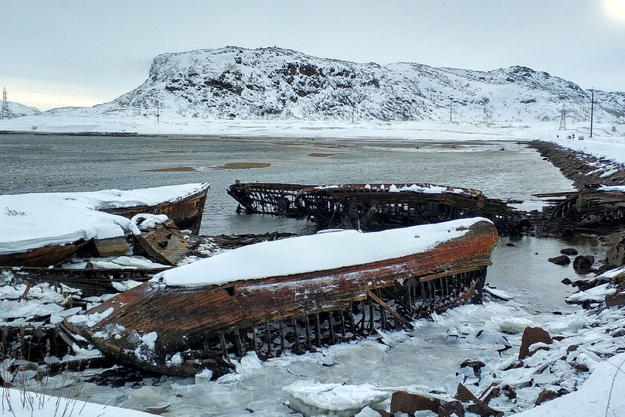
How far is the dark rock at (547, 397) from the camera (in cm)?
523.4
